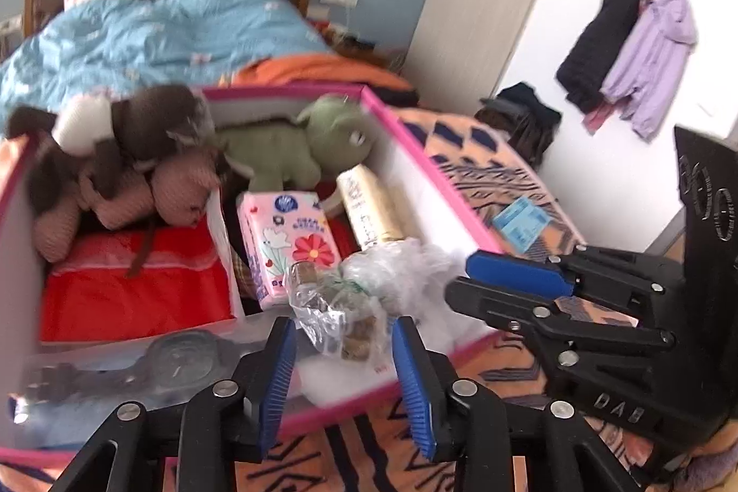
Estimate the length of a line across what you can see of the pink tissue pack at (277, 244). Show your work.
Actual size ≈ 5.6 cm
Opposite edges: (247, 252), (331, 232)
Apparent size = √((331 − 247)² + (252 − 232)²) = 86 px
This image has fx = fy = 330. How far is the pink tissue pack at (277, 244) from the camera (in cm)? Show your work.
Distance = focal length × actual size ÷ apparent size = 330 × 5.6 ÷ 86 = 21.5 cm
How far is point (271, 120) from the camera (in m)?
0.224
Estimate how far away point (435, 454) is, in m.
0.062
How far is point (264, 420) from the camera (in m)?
0.071
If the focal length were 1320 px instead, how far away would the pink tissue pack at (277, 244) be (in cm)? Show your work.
Distance = focal length × actual size ÷ apparent size = 1320 × 5.6 ÷ 86 = 86.0 cm
